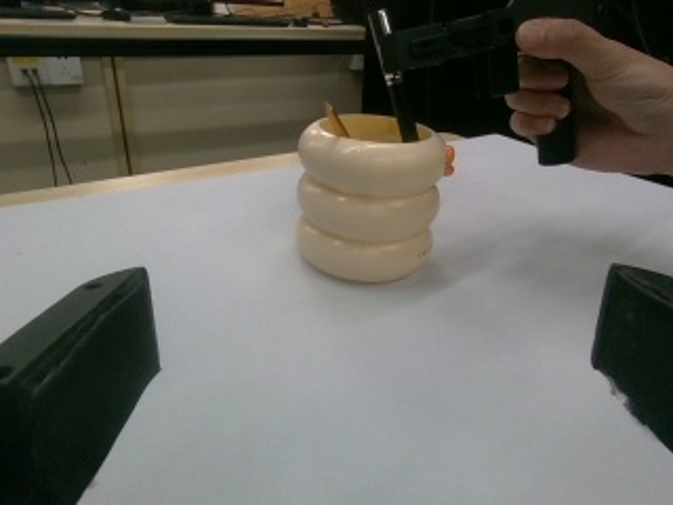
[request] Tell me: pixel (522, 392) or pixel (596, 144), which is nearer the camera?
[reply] Pixel (522, 392).
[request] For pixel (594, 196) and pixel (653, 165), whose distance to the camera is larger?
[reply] Pixel (594, 196).
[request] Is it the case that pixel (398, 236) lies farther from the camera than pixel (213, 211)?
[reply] No.
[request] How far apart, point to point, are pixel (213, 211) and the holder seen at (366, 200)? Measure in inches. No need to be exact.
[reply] 7 in.
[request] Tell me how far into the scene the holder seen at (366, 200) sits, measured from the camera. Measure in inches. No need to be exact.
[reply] 11 in.
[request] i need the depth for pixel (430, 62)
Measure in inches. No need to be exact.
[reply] 11 in.
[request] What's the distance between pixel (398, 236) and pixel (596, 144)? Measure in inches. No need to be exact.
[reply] 6 in.
